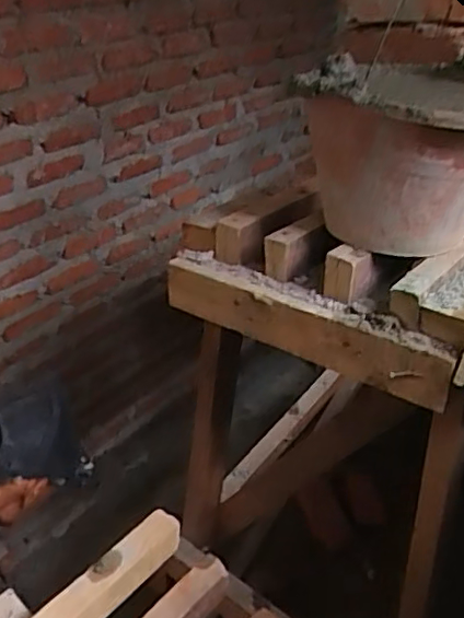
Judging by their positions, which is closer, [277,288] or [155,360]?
[277,288]

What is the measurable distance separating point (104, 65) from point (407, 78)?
1.090m

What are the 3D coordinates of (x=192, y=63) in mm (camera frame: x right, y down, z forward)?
(-121, -743, 1957)

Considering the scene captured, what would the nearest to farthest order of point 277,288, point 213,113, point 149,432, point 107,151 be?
point 277,288 < point 107,151 < point 213,113 < point 149,432

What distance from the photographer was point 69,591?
710 mm

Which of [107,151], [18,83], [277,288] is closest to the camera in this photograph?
[277,288]

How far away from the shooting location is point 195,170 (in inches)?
82.77

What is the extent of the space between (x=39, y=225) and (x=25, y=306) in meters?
0.219

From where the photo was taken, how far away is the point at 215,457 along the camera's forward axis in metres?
0.999

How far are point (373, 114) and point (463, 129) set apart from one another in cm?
8.4

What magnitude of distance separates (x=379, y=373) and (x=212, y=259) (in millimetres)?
262

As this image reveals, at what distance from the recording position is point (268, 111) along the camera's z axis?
230.8cm

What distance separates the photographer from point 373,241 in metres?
0.681

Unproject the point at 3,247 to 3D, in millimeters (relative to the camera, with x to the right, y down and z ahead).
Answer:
(-568, -152, 1608)

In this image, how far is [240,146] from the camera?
7.074 feet

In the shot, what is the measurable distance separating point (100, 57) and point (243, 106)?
0.720 metres

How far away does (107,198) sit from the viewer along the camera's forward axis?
1789mm

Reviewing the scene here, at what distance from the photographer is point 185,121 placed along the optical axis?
77.86 inches

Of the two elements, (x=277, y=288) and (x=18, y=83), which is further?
(x=18, y=83)

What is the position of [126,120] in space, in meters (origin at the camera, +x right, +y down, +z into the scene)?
(-0.291, -0.518, 1.780)

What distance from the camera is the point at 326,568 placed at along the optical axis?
206.0cm

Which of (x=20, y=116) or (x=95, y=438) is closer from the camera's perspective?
(x=20, y=116)

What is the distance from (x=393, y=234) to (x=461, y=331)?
0.129 metres
